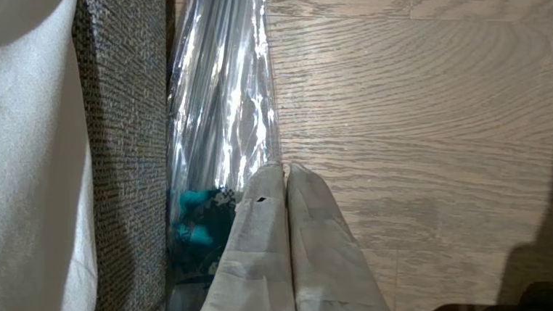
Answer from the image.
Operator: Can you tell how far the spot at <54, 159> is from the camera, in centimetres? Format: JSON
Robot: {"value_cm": 17.0}
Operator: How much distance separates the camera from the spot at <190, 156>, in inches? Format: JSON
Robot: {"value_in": 18.9}
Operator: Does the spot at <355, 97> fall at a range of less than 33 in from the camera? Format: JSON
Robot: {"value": true}
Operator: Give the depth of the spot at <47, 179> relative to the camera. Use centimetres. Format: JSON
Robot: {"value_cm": 16.2}
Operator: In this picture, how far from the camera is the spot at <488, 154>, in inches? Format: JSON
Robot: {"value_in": 22.3}
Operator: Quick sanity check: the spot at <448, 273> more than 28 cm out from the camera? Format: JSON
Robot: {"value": true}
